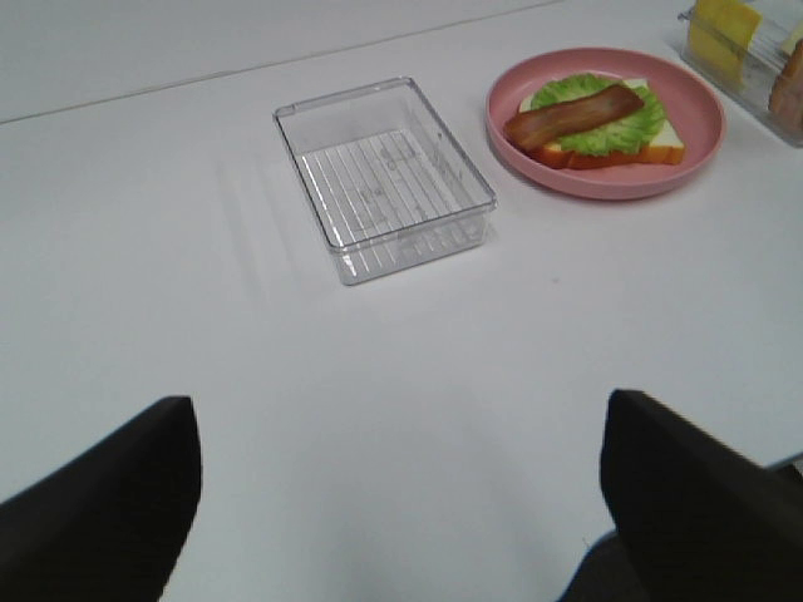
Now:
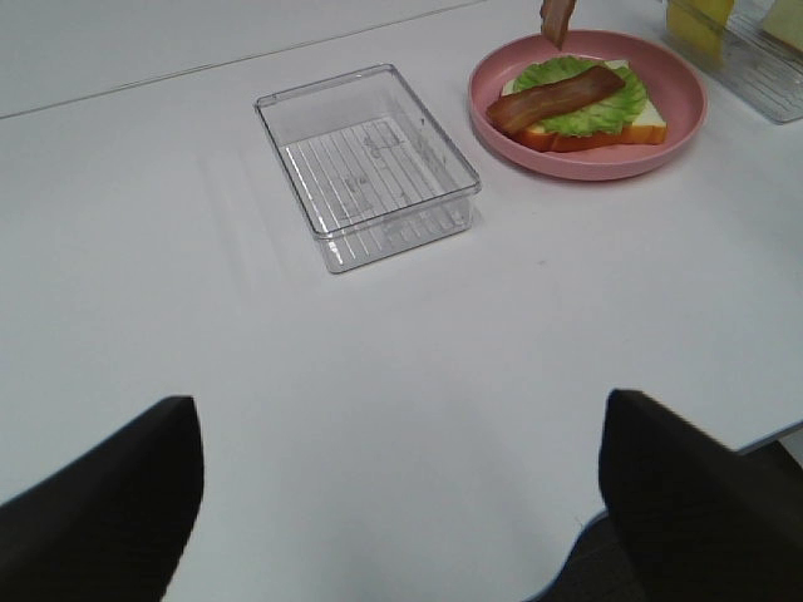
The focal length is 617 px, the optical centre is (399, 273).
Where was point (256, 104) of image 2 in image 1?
[275, 114]
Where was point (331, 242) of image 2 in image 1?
[346, 256]
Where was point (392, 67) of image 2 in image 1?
[410, 80]
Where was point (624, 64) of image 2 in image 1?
[643, 83]
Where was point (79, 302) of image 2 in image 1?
[95, 306]
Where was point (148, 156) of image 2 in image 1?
[167, 161]
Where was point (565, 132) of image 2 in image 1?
[582, 150]
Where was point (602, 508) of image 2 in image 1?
[610, 527]
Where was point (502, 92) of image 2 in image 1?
[520, 108]
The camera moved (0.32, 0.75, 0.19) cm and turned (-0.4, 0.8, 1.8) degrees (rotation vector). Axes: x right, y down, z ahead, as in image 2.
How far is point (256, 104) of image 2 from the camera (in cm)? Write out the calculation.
In image 1: (275, 114)
Lens distortion: small
Without the rotation = (275, 114) rotated by (0.4, -0.8, -1.8) degrees = (261, 113)
Disparity in y = 113 - 104 = 9 px, too small to triangulate
Depth ≈ 54.1 cm
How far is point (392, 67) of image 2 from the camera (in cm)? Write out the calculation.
In image 1: (410, 80)
Lens distortion: small
Without the rotation = (410, 80) rotated by (0.4, -0.8, -1.8) degrees = (395, 75)
Disparity in y = 75 - 67 = 8 px, too small to triangulate
Depth ≈ 56.4 cm
